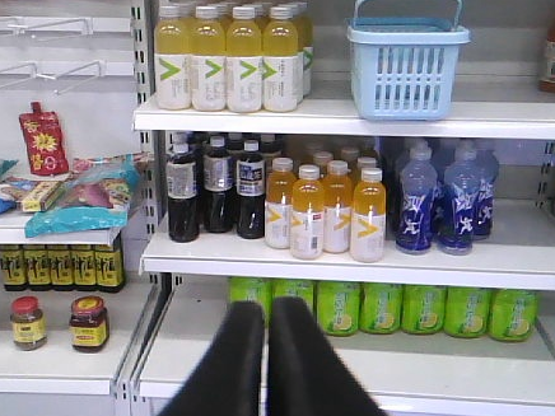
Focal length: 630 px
Pixel [362, 83] sits 4 feet from the camera.
Pixel [379, 148] sits 5 feet from the camera.
From the camera's viewpoint, the farther of pixel [122, 359] and pixel [173, 36] is pixel [122, 359].
The photo places pixel [12, 80] at a depth of 5 feet.
